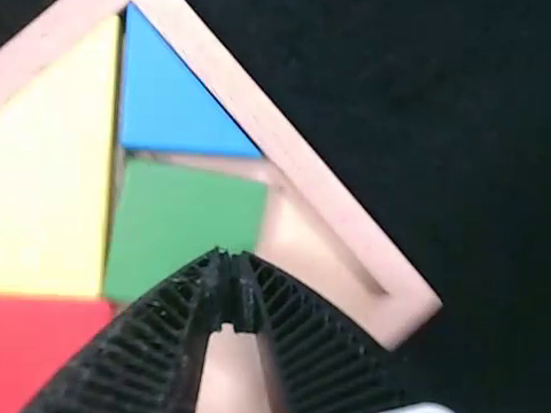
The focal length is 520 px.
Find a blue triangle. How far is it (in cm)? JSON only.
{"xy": [170, 91], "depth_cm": 13.1}
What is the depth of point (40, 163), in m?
0.127
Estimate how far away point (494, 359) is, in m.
0.150
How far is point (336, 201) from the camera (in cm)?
13.6
